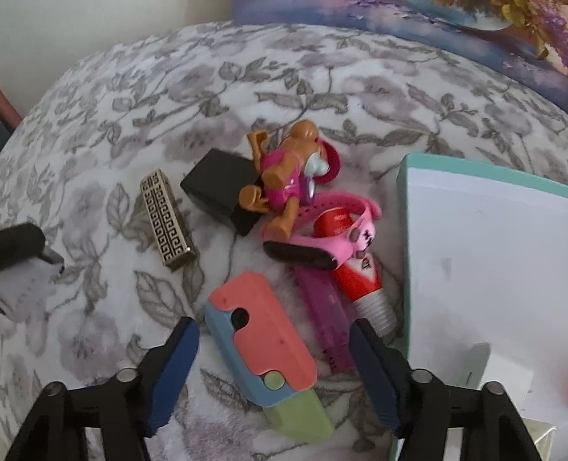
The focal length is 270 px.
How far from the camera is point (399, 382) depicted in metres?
0.07

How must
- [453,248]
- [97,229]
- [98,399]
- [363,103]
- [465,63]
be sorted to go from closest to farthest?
[98,399] < [453,248] < [97,229] < [363,103] < [465,63]

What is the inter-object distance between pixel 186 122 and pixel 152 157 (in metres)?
0.05

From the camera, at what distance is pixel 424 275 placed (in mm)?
151

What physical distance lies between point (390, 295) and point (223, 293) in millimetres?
97

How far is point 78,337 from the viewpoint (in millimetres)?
157

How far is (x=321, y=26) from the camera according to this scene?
0.31 meters

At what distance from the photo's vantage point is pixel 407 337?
0.383ft

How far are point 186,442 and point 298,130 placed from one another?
0.684 ft

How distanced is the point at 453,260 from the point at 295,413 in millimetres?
133

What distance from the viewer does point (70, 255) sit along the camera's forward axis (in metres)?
0.19

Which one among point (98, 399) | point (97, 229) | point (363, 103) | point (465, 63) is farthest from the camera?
point (465, 63)

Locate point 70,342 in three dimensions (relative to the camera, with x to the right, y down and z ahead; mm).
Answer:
(-171, 87, 155)

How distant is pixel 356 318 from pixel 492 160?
18.8 centimetres

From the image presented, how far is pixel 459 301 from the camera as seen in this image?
0.14 metres

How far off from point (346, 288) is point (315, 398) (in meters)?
0.06

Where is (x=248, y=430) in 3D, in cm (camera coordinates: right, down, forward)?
(-1.9, 11.5, 12.6)

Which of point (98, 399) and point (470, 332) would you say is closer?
point (98, 399)

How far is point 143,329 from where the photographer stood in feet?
0.52

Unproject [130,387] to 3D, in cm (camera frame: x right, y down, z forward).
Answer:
(-4.4, 4.5, 6.1)

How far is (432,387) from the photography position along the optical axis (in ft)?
0.21

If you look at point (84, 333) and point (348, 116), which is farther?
point (348, 116)

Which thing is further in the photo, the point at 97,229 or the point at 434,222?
the point at 97,229
